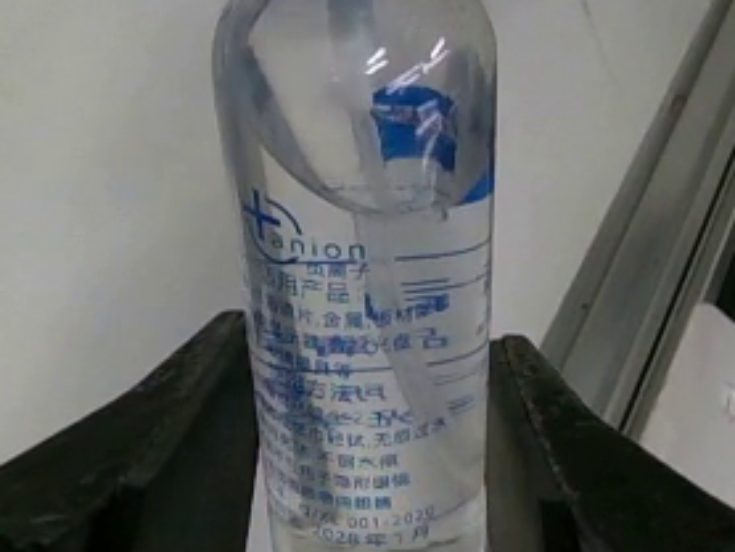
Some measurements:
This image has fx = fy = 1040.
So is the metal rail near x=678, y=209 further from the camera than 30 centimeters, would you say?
Yes.
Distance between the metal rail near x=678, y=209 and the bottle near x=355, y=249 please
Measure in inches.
About 18.7 inches.
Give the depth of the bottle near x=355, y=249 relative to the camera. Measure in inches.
About 4.4 inches.
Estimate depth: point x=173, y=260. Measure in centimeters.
About 41.9 centimeters.
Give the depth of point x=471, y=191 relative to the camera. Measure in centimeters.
About 11.4 centimeters.
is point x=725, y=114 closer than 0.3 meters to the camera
No.
